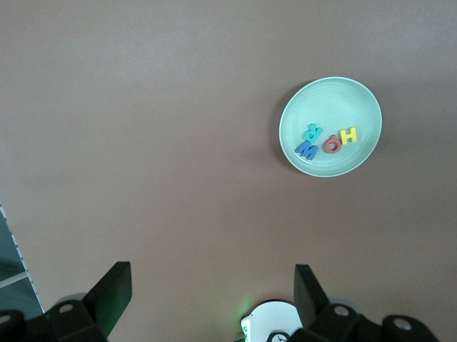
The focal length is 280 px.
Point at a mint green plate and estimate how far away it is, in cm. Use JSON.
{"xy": [337, 103], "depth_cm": 54.5}
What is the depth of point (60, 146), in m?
0.611
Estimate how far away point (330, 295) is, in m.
0.709
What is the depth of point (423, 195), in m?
0.605
